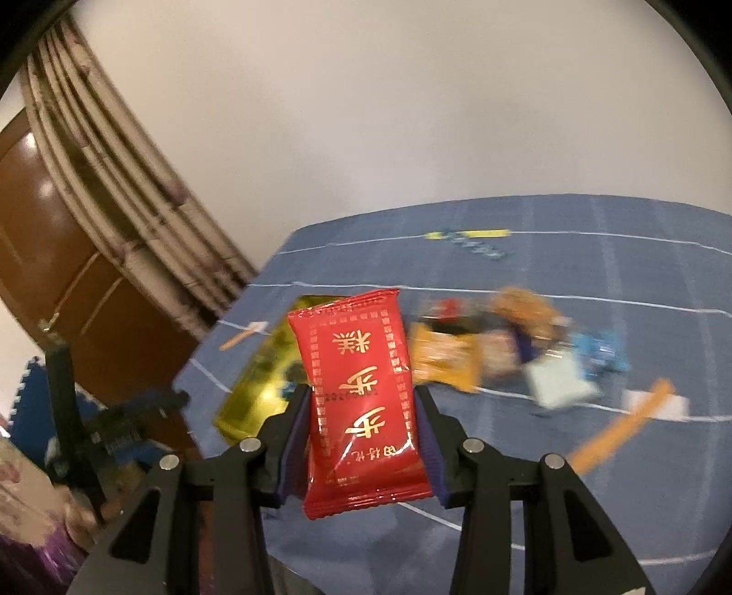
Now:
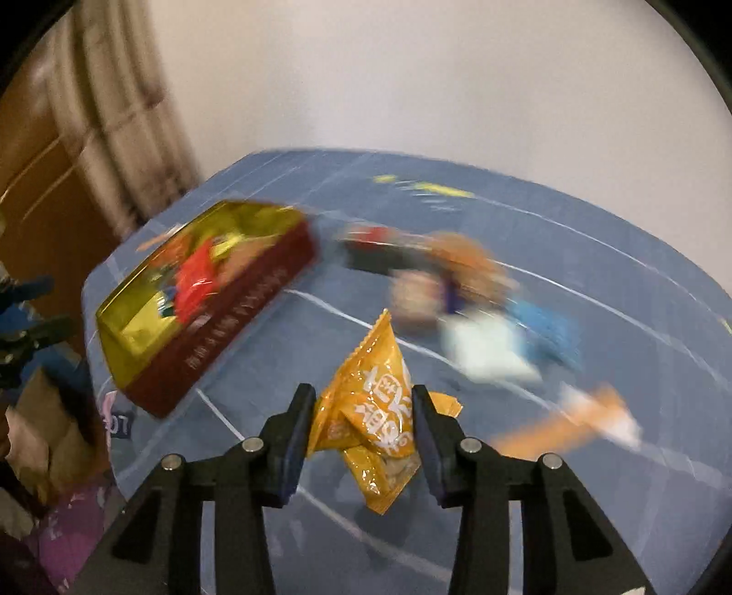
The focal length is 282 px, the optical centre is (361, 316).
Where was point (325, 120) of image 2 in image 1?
[356, 188]
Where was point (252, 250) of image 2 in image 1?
hidden
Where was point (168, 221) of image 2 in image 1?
[243, 316]
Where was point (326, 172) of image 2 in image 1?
[377, 241]
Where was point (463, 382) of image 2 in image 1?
[546, 412]
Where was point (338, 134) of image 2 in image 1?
[373, 198]
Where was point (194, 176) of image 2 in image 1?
[244, 263]
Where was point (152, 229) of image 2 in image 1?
[231, 324]
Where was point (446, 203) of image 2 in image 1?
[494, 248]
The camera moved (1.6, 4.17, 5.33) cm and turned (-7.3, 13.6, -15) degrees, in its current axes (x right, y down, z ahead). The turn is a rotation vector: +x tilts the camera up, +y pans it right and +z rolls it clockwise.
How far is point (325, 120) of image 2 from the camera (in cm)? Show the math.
In image 1: (356, 188)
Lens distortion: too large to triangulate
Estimated depth ≈ 48.6 cm
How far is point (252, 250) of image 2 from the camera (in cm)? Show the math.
In image 1: hidden, so can't triangulate
Estimated depth ≈ 28.1 cm
